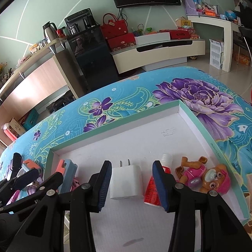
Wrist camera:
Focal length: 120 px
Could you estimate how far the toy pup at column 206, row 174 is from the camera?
107 millimetres
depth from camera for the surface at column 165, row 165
145 millimetres
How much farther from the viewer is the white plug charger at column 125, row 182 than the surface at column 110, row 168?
24 millimetres
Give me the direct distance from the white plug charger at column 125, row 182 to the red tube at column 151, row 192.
35 millimetres
